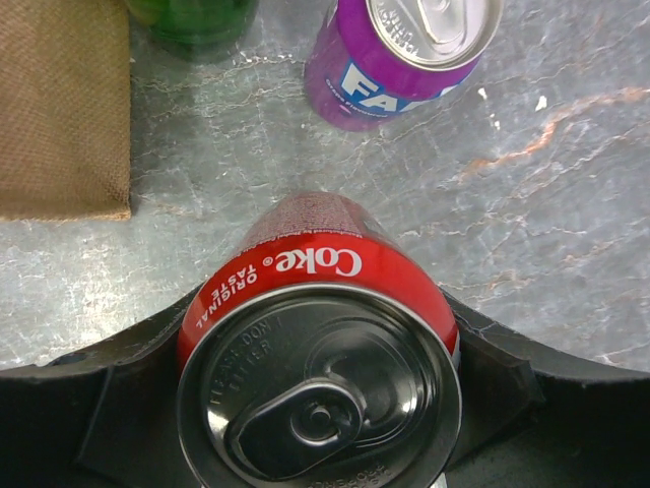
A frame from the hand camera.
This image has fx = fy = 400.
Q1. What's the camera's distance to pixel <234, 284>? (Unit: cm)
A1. Depth: 8.1 cm.

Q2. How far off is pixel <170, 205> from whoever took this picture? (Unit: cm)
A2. Depth: 23.9 cm.

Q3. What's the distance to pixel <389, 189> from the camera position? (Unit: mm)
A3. I'd say 265 mm.

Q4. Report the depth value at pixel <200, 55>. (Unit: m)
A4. Approximately 0.216 m.

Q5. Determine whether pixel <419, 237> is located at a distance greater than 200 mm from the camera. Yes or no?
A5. Yes

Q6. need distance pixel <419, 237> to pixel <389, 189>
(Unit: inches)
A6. Approximately 1.6 in.

